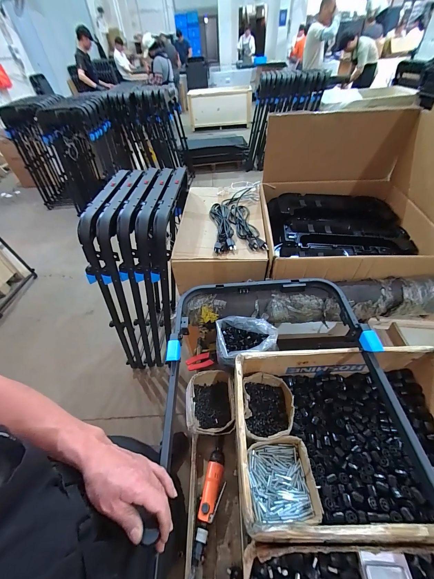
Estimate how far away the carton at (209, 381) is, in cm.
70.9
